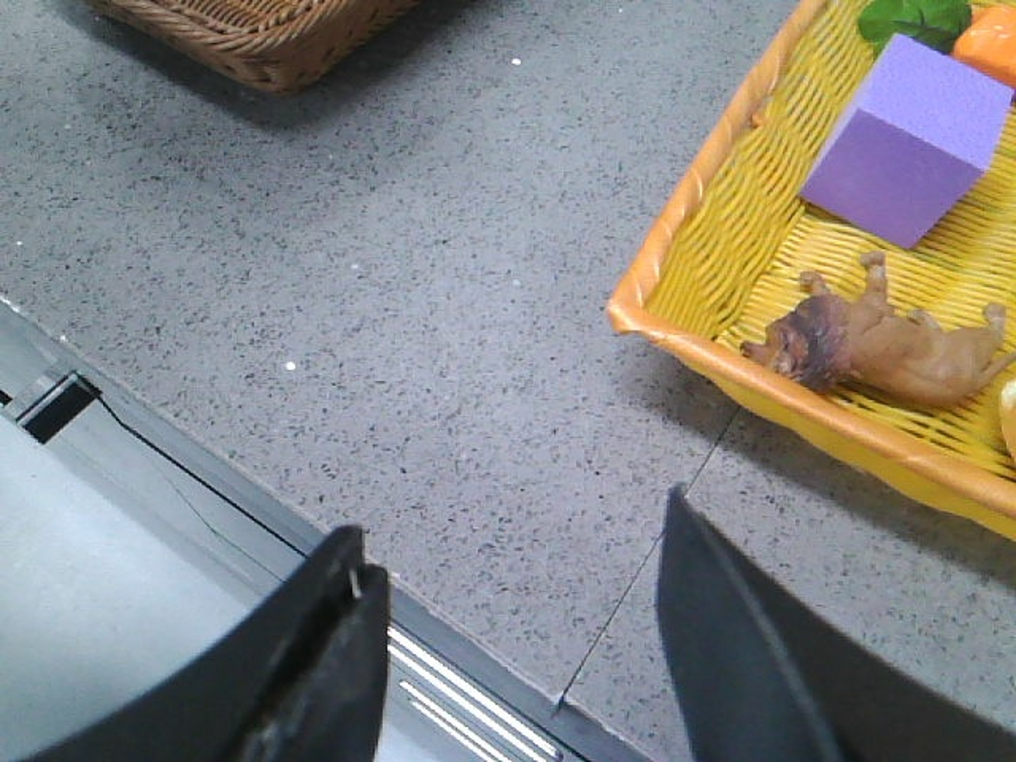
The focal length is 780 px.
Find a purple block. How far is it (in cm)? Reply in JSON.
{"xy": [918, 130], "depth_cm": 33.5}
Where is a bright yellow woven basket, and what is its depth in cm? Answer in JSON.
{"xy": [715, 270], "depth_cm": 33.6}
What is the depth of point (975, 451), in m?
0.322
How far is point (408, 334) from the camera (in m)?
0.364
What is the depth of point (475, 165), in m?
0.425
